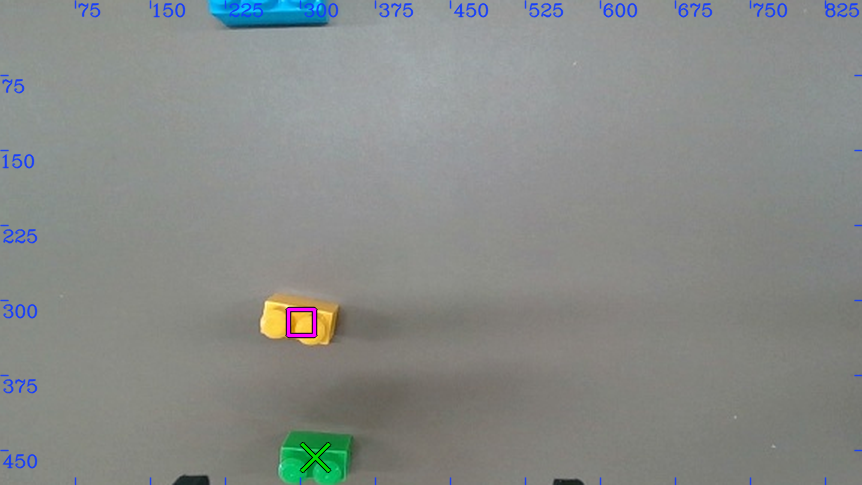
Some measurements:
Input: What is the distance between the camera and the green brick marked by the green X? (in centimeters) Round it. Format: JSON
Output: {"estimate_cm": 55}
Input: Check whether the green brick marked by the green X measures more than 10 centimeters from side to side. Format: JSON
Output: {"estimate": false}
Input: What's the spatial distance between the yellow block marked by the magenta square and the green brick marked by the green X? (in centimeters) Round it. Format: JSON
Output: {"estimate_cm": 13}
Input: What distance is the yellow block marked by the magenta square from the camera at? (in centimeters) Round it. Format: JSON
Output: {"estimate_cm": 51}
